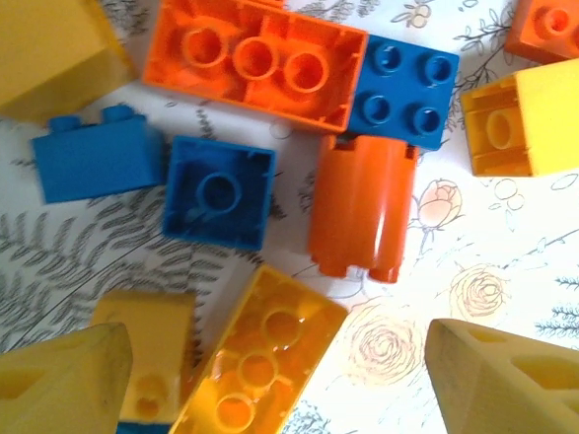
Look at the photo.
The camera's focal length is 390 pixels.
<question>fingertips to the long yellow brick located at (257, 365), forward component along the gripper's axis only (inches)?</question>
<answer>approximately 0.7 in</answer>
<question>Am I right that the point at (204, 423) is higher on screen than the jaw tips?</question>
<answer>no</answer>
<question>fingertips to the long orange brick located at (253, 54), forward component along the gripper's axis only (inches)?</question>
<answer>approximately 2.3 in</answer>
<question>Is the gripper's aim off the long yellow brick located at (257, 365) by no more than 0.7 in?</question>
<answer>no</answer>
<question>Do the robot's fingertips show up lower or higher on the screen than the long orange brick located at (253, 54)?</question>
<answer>lower</answer>
